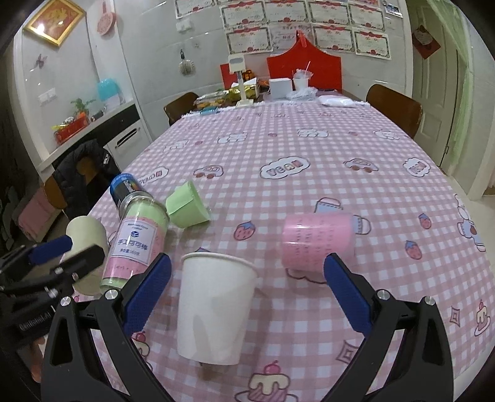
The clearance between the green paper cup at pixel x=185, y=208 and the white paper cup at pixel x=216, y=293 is 89 mm.
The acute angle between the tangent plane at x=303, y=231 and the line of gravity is 77°.
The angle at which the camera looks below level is 42°.
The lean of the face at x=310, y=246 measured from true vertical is 50°.
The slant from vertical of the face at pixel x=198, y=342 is 72°.
